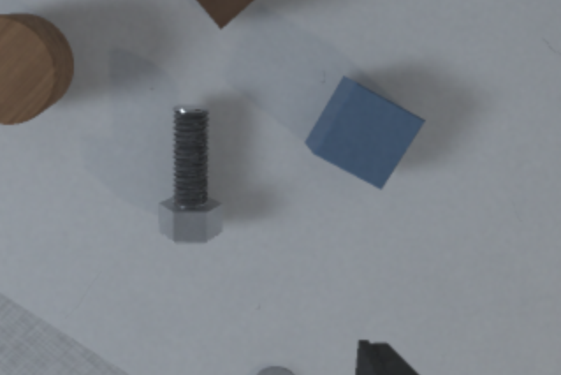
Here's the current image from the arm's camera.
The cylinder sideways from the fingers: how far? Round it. 6 cm left
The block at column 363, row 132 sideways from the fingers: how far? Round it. 8 cm right
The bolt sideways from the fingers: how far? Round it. 1 cm right
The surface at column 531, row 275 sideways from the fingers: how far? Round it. 18 cm right
